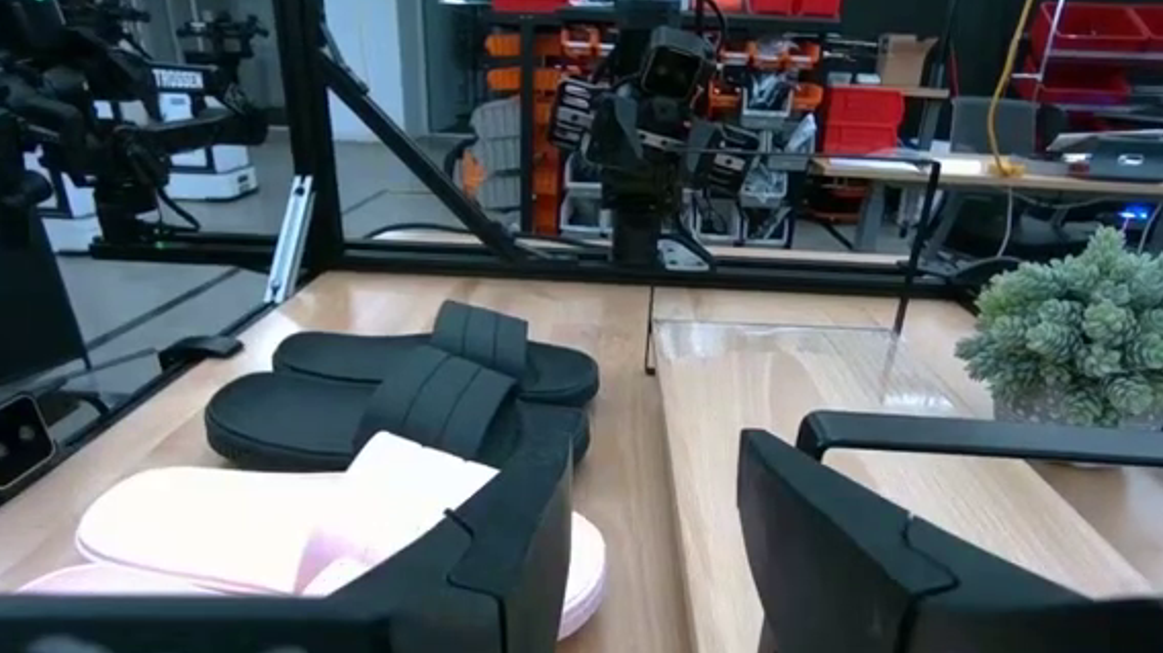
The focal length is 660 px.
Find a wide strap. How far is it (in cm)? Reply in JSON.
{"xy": [478, 332], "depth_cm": 47.4}
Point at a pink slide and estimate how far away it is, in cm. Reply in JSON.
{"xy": [228, 529], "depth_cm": 31.0}
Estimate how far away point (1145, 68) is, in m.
3.82
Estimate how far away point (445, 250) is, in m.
0.79
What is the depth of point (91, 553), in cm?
29.0
